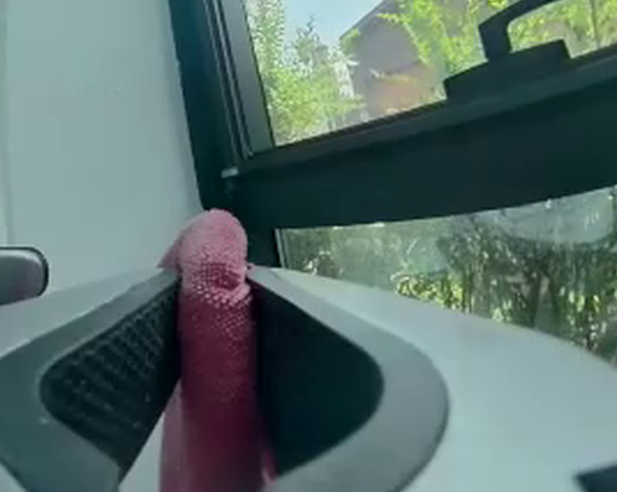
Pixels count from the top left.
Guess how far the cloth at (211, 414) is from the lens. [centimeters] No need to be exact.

11 centimeters

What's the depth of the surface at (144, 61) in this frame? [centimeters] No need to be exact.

37 centimeters

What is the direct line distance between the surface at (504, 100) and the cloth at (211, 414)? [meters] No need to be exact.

0.29 meters

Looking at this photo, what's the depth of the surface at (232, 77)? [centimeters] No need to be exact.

44 centimeters

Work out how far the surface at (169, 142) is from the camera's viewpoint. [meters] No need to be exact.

0.41 meters

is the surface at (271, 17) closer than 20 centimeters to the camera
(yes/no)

No

